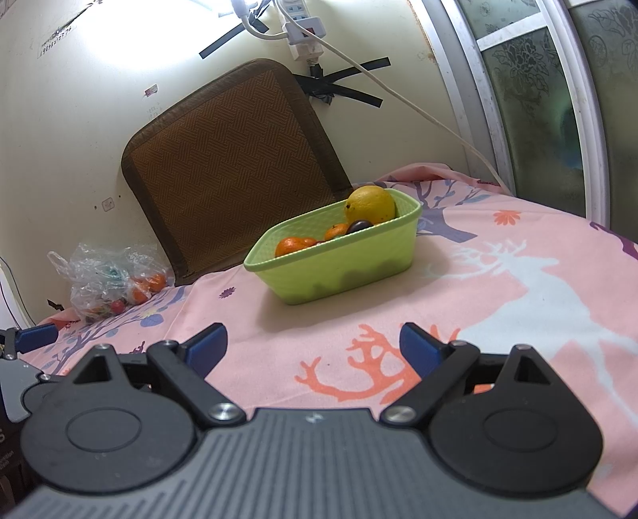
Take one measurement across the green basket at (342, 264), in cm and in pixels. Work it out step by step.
Actual size ~ 14.3 cm
Opposite edges: (257, 274), (417, 221)
Size in pixels = sqrt((417 - 257)**2 + (274 - 221)**2) = 169 px
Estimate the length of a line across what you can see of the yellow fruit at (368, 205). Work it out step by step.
Actual size ~ 5.6 cm
Opposite edges: (345, 205), (394, 205)
Size in pixels = 394 - 345 = 49 px
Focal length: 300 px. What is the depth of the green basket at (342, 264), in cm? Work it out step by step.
Depth = focal length * actual size / size in pixels = 300 * 14.3 / 169 = 25.4 cm
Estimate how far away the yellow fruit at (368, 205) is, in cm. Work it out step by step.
Depth = focal length * actual size / size in pixels = 300 * 5.6 / 49 = 34.3 cm
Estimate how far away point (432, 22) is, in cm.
39.6
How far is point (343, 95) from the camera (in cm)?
47.9
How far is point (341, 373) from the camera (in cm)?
17.1
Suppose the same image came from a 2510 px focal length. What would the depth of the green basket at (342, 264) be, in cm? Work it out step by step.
Depth = focal length * actual size / size in pixels = 2510 * 14.3 / 169 = 212.4 cm
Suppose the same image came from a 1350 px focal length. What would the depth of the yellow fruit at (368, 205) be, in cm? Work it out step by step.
Depth = focal length * actual size / size in pixels = 1350 * 5.6 / 49 = 154.3 cm
